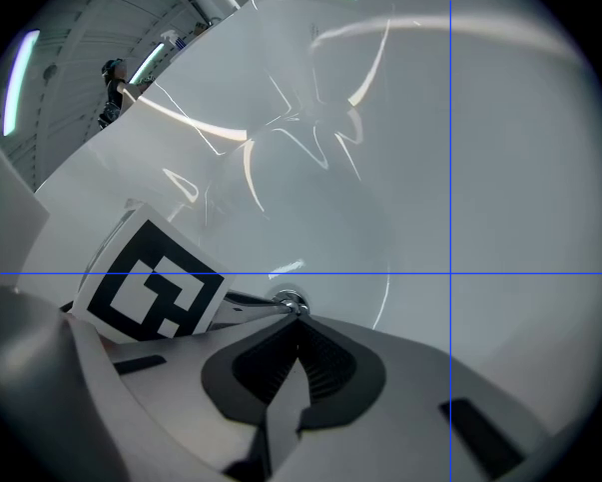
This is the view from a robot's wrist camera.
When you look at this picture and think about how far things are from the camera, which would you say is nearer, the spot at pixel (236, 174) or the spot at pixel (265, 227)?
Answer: The spot at pixel (265, 227).
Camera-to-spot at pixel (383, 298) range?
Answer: 147 millimetres.
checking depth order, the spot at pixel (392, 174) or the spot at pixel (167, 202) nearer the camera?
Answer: The spot at pixel (392, 174).
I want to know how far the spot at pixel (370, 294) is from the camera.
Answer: 155 millimetres.
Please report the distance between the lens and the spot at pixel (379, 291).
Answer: 151 millimetres.
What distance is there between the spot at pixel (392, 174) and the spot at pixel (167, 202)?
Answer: 529 millimetres.
